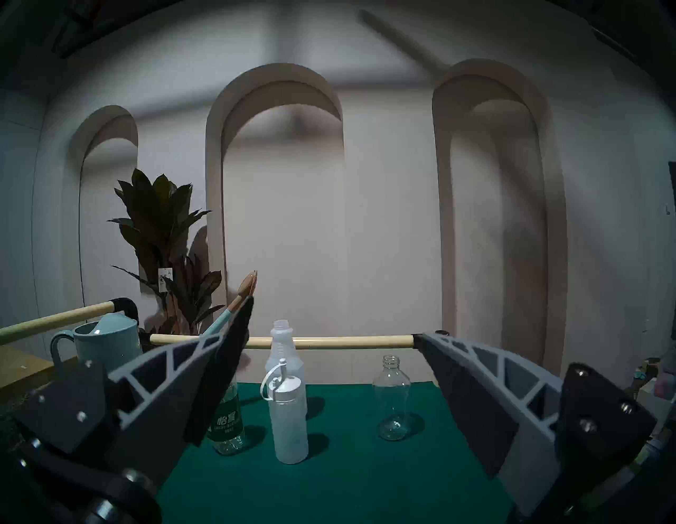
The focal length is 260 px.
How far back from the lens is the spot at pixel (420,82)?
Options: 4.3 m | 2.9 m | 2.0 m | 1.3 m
1.3 m
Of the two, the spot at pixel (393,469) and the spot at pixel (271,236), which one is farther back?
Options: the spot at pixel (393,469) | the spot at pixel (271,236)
the spot at pixel (271,236)
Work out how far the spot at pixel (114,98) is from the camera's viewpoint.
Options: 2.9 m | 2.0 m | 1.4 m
1.4 m
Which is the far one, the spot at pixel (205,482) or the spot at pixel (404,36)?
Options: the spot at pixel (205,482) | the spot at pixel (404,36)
the spot at pixel (404,36)
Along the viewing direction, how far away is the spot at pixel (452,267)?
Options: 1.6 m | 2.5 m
1.6 m
